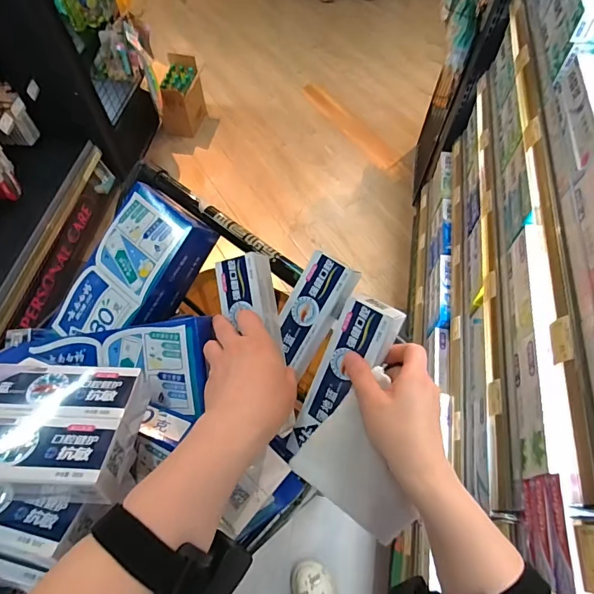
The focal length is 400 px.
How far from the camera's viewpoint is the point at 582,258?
0.576 meters

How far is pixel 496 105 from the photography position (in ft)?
3.670

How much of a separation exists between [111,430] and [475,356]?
0.895m

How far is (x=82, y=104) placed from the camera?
5.875ft

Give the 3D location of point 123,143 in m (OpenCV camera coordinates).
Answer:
(-0.886, -0.786, 2.041)

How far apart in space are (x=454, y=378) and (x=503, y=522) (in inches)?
16.12

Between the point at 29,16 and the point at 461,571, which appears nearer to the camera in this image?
the point at 461,571

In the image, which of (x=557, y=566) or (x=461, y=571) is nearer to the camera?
(x=461, y=571)

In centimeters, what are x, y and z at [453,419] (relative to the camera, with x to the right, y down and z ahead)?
(39.5, 31.0, 100.7)

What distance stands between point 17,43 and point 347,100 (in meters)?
1.735

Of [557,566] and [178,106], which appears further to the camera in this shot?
[178,106]

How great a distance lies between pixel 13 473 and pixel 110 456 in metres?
0.066

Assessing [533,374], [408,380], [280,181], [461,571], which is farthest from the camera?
[280,181]

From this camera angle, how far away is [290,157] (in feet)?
7.574

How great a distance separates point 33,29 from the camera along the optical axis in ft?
5.060

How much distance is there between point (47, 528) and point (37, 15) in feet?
6.291

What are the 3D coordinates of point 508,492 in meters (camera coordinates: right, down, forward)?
(0.362, 0.334, 0.682)

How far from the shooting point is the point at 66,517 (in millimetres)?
296

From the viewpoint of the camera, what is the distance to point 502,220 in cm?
91.0

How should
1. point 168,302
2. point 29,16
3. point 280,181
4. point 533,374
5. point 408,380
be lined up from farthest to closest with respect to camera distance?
point 280,181 → point 29,16 → point 533,374 → point 168,302 → point 408,380

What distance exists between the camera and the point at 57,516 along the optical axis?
29.6 cm

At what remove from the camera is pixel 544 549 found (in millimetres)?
564

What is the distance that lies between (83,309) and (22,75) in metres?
1.684
